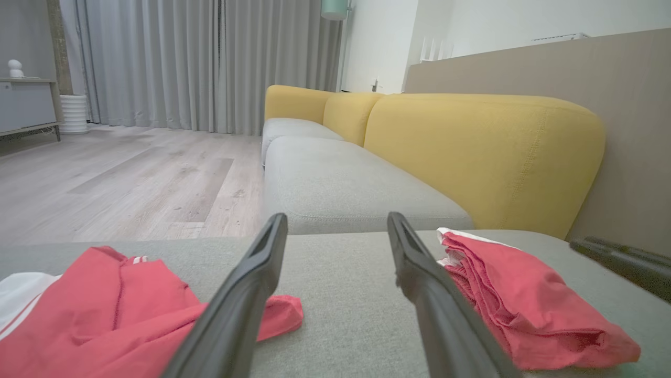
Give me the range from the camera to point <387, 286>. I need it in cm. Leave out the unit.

30.2

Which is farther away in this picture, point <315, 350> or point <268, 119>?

point <268, 119>

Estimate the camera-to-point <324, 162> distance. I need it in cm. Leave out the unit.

92.0

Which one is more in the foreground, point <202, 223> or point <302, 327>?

point <302, 327>

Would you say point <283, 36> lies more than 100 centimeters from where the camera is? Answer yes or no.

Yes

